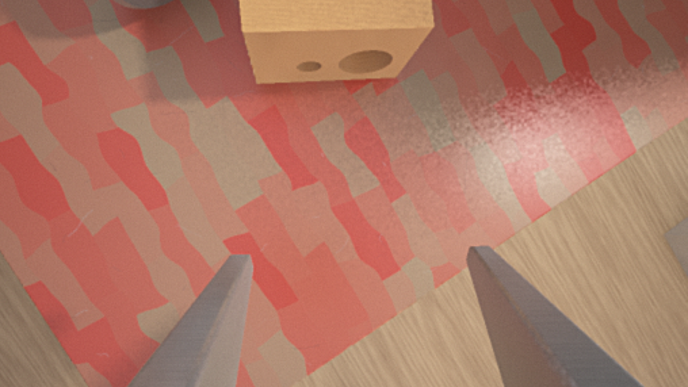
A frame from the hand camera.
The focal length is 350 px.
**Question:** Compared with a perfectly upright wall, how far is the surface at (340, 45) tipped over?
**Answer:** 0°

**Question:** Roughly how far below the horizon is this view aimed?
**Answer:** 81°

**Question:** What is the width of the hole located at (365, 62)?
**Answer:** 4 centimeters

